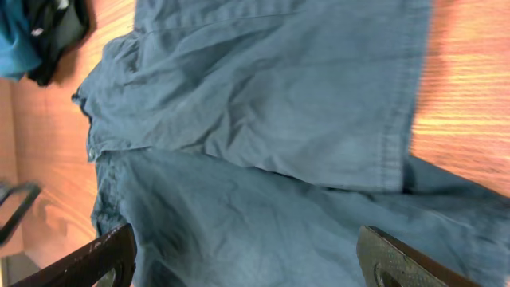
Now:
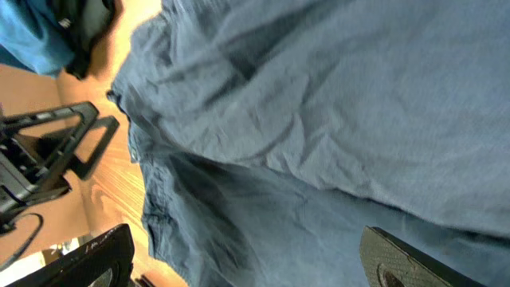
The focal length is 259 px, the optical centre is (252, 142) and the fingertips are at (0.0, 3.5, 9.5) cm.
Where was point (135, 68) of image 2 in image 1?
[105, 74]
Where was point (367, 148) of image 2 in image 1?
[270, 133]
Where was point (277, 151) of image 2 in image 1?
[212, 138]
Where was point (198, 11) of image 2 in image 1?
[162, 33]
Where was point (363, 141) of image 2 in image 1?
[268, 128]
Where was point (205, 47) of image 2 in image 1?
[165, 59]
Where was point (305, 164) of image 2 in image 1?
[231, 147]
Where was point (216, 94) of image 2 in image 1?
[170, 95]
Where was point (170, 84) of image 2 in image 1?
[135, 86]
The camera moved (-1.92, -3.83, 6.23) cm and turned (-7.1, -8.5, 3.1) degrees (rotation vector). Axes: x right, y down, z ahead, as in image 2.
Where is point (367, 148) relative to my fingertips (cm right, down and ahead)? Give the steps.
Same point in image 1: (270, 133)
Lens distortion: small
Without the rotation = (270, 133) rotated by (7.1, 8.5, -3.1) degrees = (308, 98)
Shift in x = 308 - 367 = -59 px
Pixels from centre = 308 - 252 = 56 px
Depth = (focal length * move right - pixels from centre * move ahead) / shift = (259 * (-1.92) - 56 * 6.23) / (-59) = (-497.28 - 348.88) / (-59) = -846.16 / (-59) = 14.3 cm
Right of the camera = (x - centre x) * depth / focal length = (367 - 252) * 14.3 / 259 = 6.3 cm
Down from the camera = (y - centre y) * depth / focal length = (148 - 142) * 14.3 / 259 = 0.3 cm
From the fingertips = (right, down, depth) - fingertips = (6.3, 0.3, 14.3) - (0.0, 3.5, 9.5) = (6.3, -3.2, 4.8) cm
Between the fingers? no
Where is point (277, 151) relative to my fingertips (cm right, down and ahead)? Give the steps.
Same point in image 1: (212, 138)
Lens distortion: small
Without the rotation = (212, 138) rotated by (7.1, 8.5, -3.1) degrees = (250, 107)
Shift in y = 107 - 151 = -44 px
Pixels from centre = 107 - 142 = -35 px
Depth = (focal length * move down - pixels from centre * move ahead) / shift = (259 * (-3.83) - (-35) * 6.23) / (-44) = (-991.97 - (-218.05)) / (-44) = -773.92 / (-44) = 17.6 cm
Right of the camera = (x - centre x) * depth / focal length = (277 - 252) * 17.6 / 259 = 1.7 cm
Down from the camera = (y - centre y) * depth / focal length = (151 - 142) * 17.6 / 259 = 0.6 cm
From the fingertips = (right, down, depth) - fingertips = (1.7, 0.6, 17.6) - (0.0, 3.5, 9.5) = (1.7, -2.9, 8.1) cm
Between the fingers? no
